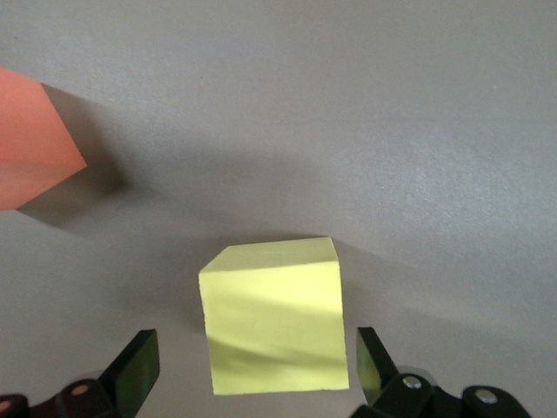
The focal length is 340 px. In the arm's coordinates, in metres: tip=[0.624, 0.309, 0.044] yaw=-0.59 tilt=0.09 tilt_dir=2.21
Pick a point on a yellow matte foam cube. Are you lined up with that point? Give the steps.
Yellow matte foam cube: at (271, 295)
Where the gripper would land: (258, 333)
Offset right in the image ≈ 0.009 m
Offset up in the image ≈ 0.025 m
Image right, in the arm's axes = (cos(yaw), sin(yaw)) = (cos(-0.59), sin(-0.59)) = (0.831, -0.556)
Image up, in the arm's axes = (-sin(yaw), cos(yaw)) = (0.556, 0.831)
Move = offset right · image right + offset up · image up = 0.009 · (0.831, -0.556) + 0.025 · (0.556, 0.831) = (0.021, 0.016) m
Goal = tip + move = (0.624, 0.309) + (0.021, 0.016) = (0.645, 0.325) m
Distance to move = √(0.021² + 0.016²) = 0.026 m
Lined up (within 0.02 m)? 0.026 ≥ 0.02, so no
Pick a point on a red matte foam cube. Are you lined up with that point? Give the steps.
Red matte foam cube: at (39, 152)
Where the gripper would land: (258, 333)
Offset right in the image ≈ -0.116 m
Offset up in the image ≈ 0.090 m
Image right, in the arm's axes = (cos(yaw), sin(yaw)) = (cos(-0.59), sin(-0.59)) = (0.831, -0.556)
Image up, in the arm's axes = (-sin(yaw), cos(yaw)) = (0.556, 0.831)
Move = offset right · image right + offset up · image up = -0.116 · (0.831, -0.556) + 0.090 · (0.556, 0.831) = (-0.046, 0.139) m
Goal = tip + move = (0.624, 0.309) + (-0.046, 0.139) = (0.578, 0.448) m
Distance to move = √((-0.046)² + 0.139²) = 0.146 m
Lined up (within 0.02 m)? 0.146 ≥ 0.02, so no
